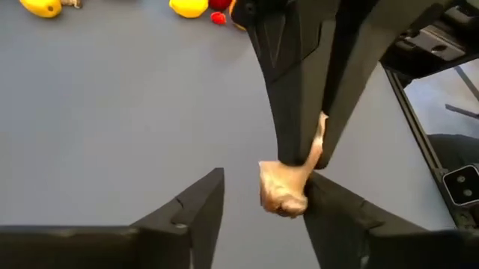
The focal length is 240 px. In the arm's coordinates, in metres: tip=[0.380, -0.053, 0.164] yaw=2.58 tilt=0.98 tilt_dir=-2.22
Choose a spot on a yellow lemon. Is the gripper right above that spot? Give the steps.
Yellow lemon: pixel (190, 12)
Going straight down, the gripper lands at: (264, 179)
Offset right in the image ≈ -0.089 m
Offset up in the image ≈ 0.400 m
Image right, in the arm's axes = (cos(yaw), sin(yaw)) = (cos(2.58), sin(2.58)) = (-0.846, 0.533)
Image up, in the arm's axes = (-sin(yaw), cos(yaw)) = (-0.533, -0.846)
Move = offset right * image right + offset up * image up = -0.089 * (-0.846, 0.533) + 0.400 * (-0.533, -0.846) = (-0.138, -0.386) m
Goal = tip + move = (0.380, -0.053) + (-0.138, -0.386) = (0.242, -0.439) m
Distance to move = sqrt((-0.138)^2 + (-0.386)^2) = 0.410 m
Lined up (within 0.02 m)? 0.410 >= 0.02, so no
